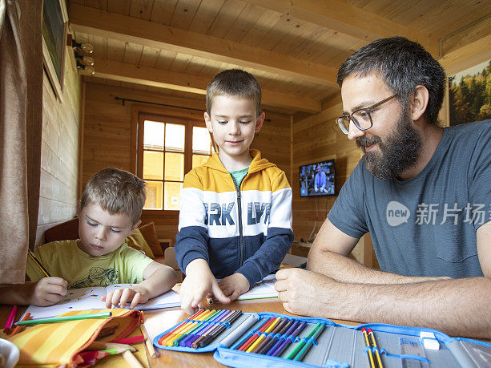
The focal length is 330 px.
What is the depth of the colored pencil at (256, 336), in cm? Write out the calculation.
Edge pixels: (241, 350), (274, 317)
Real span parallel to the image plane ≈ 7.6 cm
Span in pixels = √((274 − 241)² + (350 − 317)²) = 47 px
Distance from the camera = focal length × real span ÷ span in pixels = 330 × 7.6 ÷ 47 = 53.4 cm
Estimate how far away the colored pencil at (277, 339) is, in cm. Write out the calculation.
Edge pixels: (293, 320), (264, 354)
Real span parallel to the image plane ≈ 7.3 cm
Span in pixels = √((293 − 264)² + (354 − 320)²) = 45 px
Distance from the camera = focal length × real span ÷ span in pixels = 330 × 7.3 ÷ 45 = 53.5 cm
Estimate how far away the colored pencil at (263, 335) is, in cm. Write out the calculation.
Edge pixels: (280, 317), (249, 352)
Real span parallel to the image plane ≈ 7.7 cm
Span in pixels = √((280 − 249)² + (352 − 317)²) = 47 px
Distance from the camera = focal length × real span ÷ span in pixels = 330 × 7.7 ÷ 47 = 54.1 cm
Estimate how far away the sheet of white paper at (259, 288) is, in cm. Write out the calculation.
Edge pixels: (237, 299), (277, 295)
Real span parallel to the image plane ≈ 12.1 cm
Span in pixels = √((277 − 237)² + (299 − 295)²) = 40 px
Distance from the camera = focal length × real span ÷ span in pixels = 330 × 12.1 ÷ 40 = 99.8 cm
